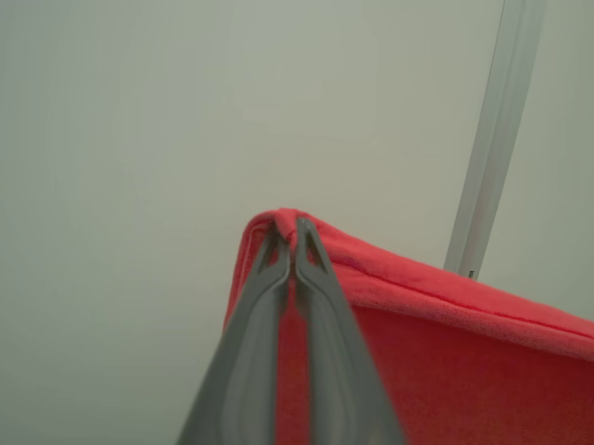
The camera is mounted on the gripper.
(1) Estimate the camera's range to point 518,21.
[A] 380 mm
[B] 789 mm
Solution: A
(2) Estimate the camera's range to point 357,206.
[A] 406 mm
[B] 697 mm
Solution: A
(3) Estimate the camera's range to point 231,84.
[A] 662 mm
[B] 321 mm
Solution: B
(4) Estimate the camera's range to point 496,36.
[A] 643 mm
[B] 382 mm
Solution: B
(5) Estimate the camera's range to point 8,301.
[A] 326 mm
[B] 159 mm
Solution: A
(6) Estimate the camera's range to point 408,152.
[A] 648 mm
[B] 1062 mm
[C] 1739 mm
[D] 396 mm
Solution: D
